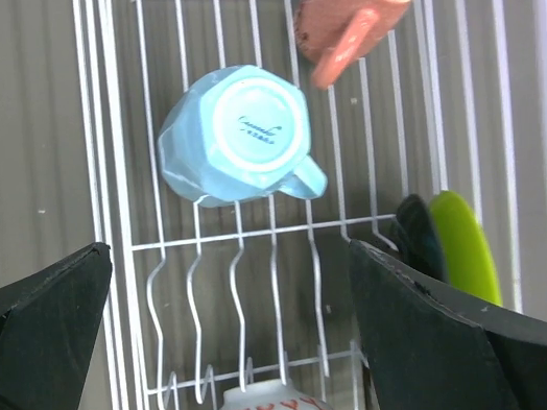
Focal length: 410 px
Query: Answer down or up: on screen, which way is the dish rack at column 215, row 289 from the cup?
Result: Down.
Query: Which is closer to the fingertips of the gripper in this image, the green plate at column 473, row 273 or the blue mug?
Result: The blue mug.
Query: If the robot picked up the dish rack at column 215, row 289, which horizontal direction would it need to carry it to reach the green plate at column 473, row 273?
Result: Right.
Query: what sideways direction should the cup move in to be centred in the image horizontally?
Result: Left.
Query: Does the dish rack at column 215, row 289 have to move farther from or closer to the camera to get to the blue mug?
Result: Closer.
